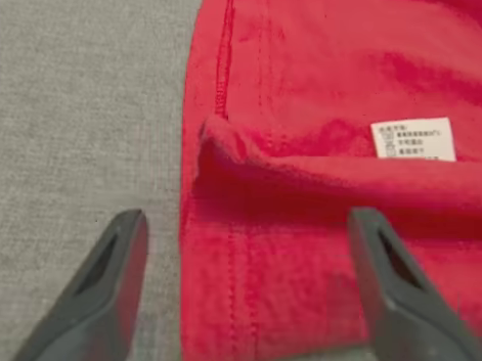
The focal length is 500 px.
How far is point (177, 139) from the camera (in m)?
0.168
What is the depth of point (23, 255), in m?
0.133
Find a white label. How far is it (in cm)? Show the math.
Position in the image: (418, 137)
Edge pixels: (374, 139), (452, 139)
Span in the image = 452 - 374 = 78 px
Physical span ~ 2.7 cm
Distance from the camera = focal length * physical span / span in the image = 500 * 2.7 / 78 = 17.3 cm
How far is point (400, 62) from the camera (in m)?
0.199
